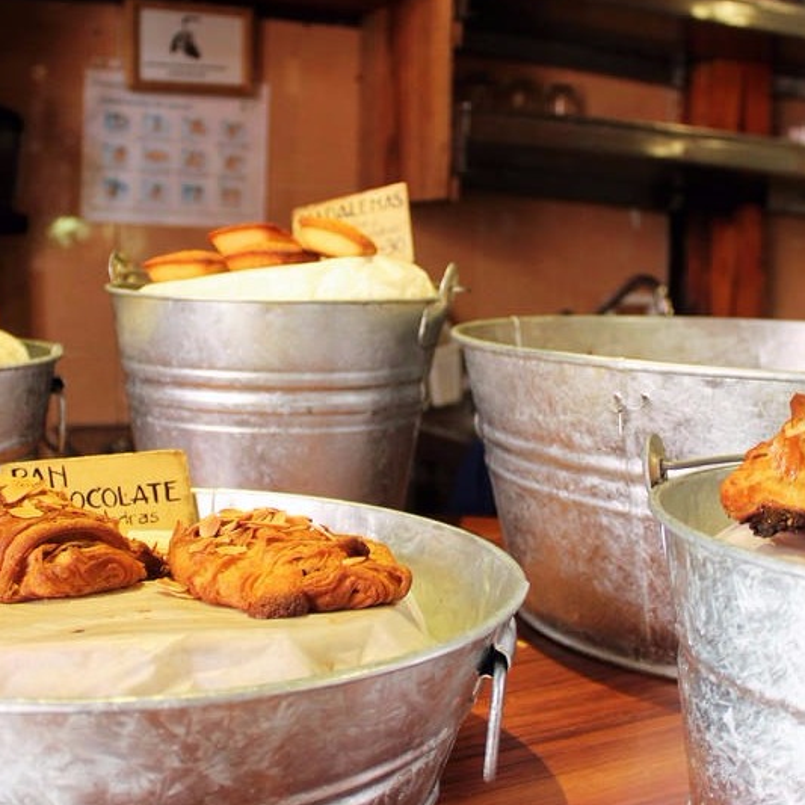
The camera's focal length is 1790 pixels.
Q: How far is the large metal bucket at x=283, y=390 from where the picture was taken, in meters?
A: 1.39
